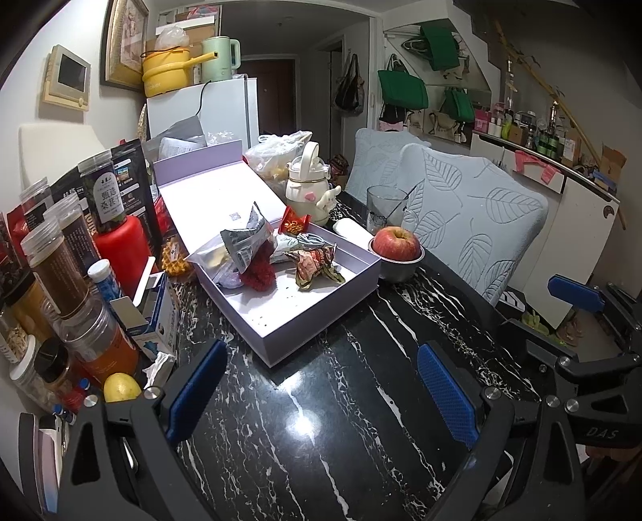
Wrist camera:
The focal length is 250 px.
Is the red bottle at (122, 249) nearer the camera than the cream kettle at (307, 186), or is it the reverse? the red bottle
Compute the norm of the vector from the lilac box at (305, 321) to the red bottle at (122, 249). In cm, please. 28.2 centimeters
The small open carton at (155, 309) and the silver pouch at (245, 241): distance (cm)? 15.8 centimeters
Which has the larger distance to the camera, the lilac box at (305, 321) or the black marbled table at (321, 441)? the lilac box
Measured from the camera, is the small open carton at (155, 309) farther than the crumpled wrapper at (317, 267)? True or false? false
